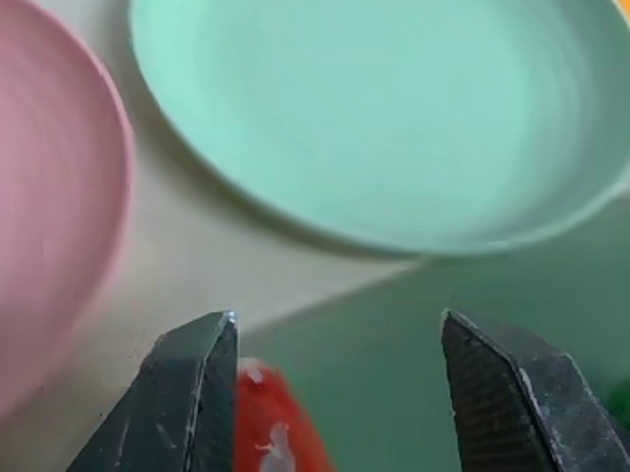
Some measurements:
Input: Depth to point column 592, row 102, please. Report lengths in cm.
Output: 28.7cm.
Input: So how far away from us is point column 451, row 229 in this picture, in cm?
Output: 24.4cm.
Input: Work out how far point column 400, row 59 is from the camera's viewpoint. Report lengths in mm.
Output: 292mm.
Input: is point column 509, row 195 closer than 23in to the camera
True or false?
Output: True.
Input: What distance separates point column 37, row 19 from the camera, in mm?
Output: 243mm.
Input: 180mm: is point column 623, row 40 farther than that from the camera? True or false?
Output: True.
